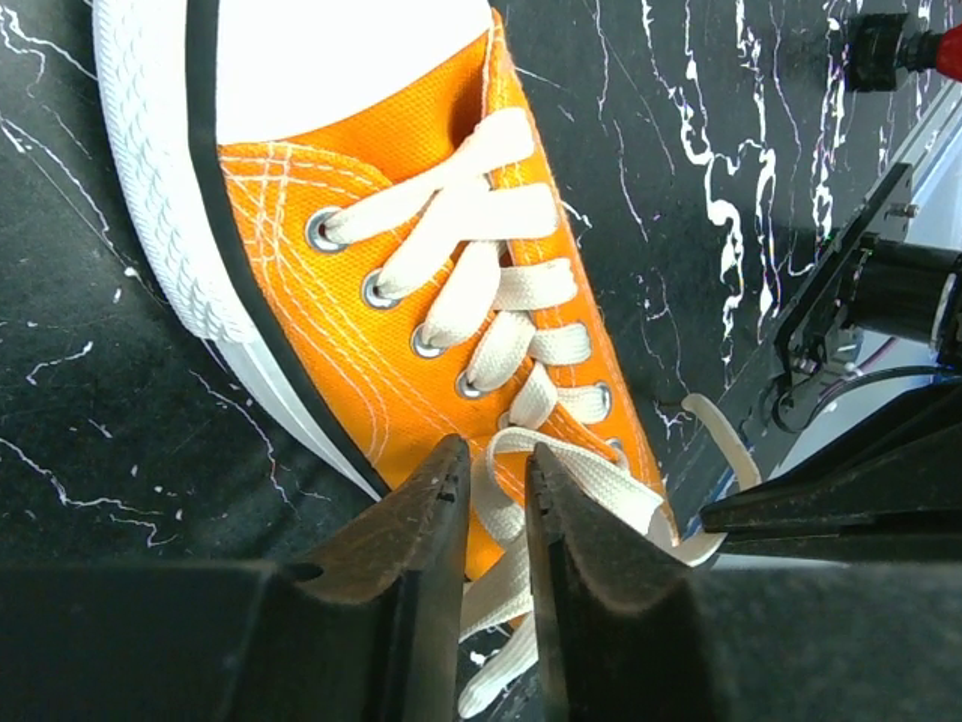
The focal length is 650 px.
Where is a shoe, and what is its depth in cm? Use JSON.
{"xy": [331, 158], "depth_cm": 11.2}
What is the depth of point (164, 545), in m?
0.154
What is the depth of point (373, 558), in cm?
7.9
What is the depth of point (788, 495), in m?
0.173
